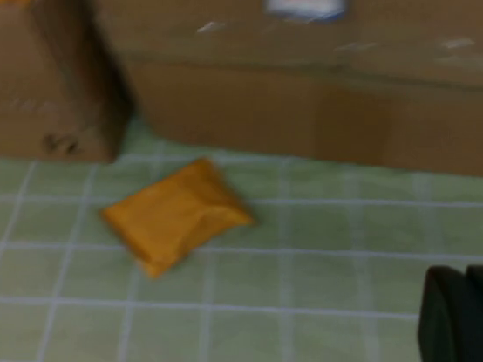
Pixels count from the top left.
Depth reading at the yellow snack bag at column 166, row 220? 35.8cm
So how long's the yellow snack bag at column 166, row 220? 8.3cm
